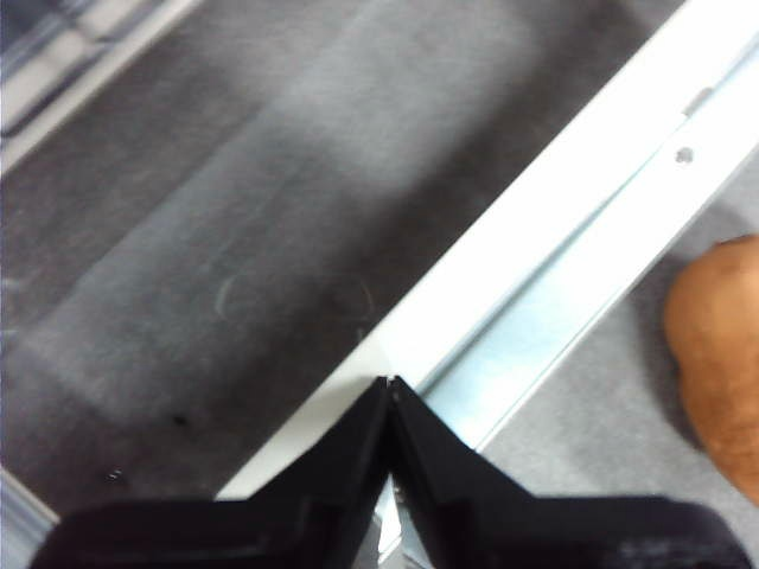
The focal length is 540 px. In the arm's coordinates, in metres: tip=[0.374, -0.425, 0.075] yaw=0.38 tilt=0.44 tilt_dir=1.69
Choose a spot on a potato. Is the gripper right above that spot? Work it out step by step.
Potato: at (713, 301)
Spot straight below the gripper: (371, 385)
Error right in the picture ≈ 0.102 m
Error up in the picture ≈ 0.027 m
Picture right, in the arm's axes = (cos(yaw), sin(yaw)) = (cos(0.38), sin(0.38)) = (0.929, 0.371)
Picture up, in the arm's axes = (-sin(yaw), cos(yaw)) = (-0.371, 0.929)
Move = error right · picture right + error up · picture up = 0.102 · (0.929, 0.371) + 0.027 · (-0.371, 0.929) = (0.085, 0.063) m
Target = tip + move = (0.374, -0.425) + (0.085, 0.063) = (0.459, -0.362) m
Length of the move = √(0.085² + 0.063²) = 0.106 m
Lined up (within 0.02 m)? 0.106 ≥ 0.02, so no
